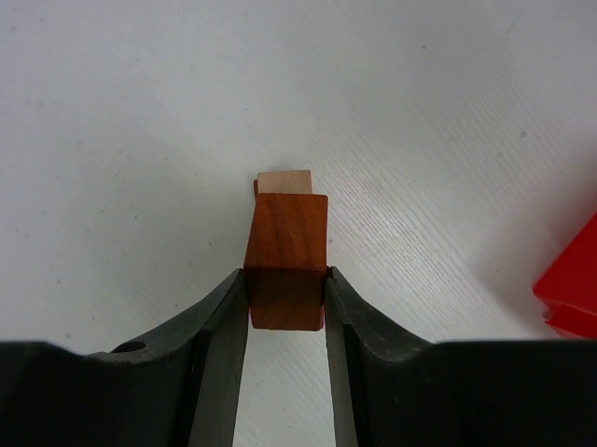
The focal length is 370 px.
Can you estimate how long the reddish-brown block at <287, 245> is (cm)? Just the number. 5.8
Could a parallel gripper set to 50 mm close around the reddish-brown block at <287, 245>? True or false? true
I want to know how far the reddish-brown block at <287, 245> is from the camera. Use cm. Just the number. 14.3
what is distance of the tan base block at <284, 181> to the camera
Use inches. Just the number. 8.1
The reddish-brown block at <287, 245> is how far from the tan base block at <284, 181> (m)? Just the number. 0.070
